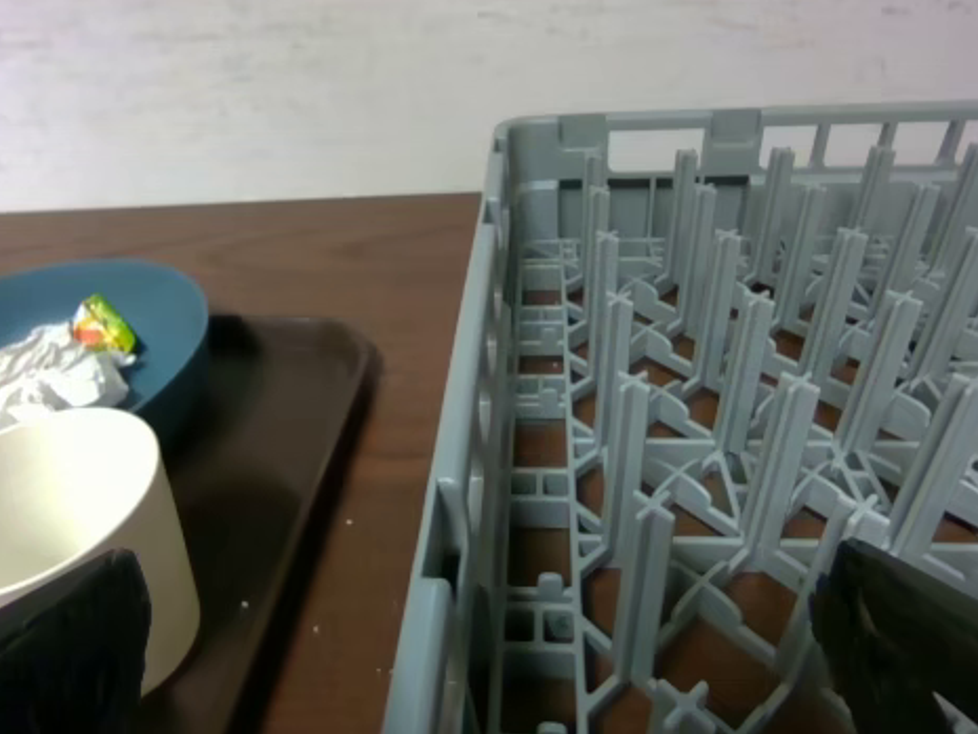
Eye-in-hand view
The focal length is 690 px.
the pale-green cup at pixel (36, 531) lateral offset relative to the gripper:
left by 0.157 meters
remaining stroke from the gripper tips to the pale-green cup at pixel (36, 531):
0.123 meters
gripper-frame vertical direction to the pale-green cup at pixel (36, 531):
down
